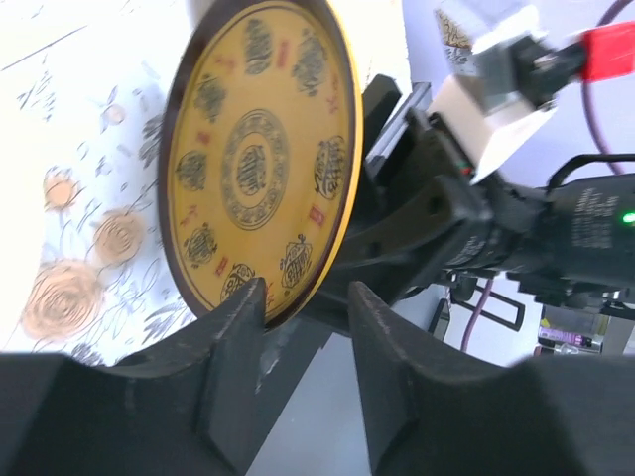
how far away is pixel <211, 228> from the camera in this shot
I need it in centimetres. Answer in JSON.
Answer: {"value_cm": 18.8}
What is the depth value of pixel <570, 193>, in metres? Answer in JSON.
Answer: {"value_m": 0.202}
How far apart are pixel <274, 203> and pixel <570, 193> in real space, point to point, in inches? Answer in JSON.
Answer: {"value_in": 6.2}
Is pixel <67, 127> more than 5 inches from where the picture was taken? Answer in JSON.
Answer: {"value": true}
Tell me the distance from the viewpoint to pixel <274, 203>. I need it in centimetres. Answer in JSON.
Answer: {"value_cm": 16.4}
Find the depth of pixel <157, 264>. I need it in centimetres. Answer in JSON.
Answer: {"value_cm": 23.1}
